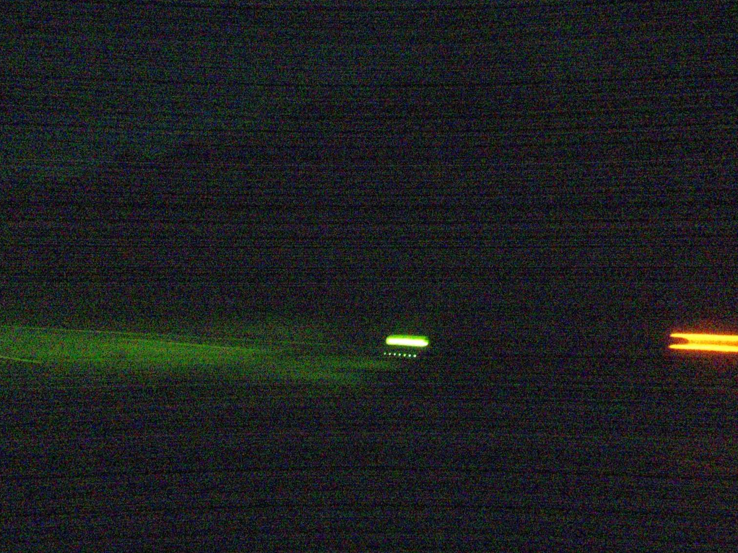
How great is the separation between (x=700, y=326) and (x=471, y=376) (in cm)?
288

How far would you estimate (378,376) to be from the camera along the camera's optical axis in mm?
8630

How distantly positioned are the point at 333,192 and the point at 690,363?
21.6 meters

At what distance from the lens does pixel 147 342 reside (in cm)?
1409

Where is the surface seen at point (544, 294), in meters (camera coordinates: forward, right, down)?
(16.77, 6.10, 0.61)

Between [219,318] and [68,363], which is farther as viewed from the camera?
[219,318]

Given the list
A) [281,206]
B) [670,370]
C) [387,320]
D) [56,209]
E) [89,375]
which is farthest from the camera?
[56,209]

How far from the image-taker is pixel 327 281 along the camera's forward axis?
21430 mm

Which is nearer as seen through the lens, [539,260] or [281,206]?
[539,260]

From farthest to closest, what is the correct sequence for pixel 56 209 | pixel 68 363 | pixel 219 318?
pixel 56 209 > pixel 219 318 > pixel 68 363

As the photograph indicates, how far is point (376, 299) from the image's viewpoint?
64.8 ft

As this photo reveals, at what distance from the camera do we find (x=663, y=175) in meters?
19.1

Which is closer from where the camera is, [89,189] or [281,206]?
[281,206]

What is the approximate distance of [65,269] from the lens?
35419 mm

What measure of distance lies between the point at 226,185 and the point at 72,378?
77.6 feet

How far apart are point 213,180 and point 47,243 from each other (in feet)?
55.4

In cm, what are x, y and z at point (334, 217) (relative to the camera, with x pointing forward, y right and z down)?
(2425, -177, -285)

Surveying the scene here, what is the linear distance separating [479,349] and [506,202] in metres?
16.4

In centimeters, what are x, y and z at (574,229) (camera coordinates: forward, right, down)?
(2033, 862, -192)

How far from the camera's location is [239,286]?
75.1 feet

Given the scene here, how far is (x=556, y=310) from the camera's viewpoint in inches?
311

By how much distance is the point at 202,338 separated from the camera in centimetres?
1530

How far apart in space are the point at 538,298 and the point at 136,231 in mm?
26939
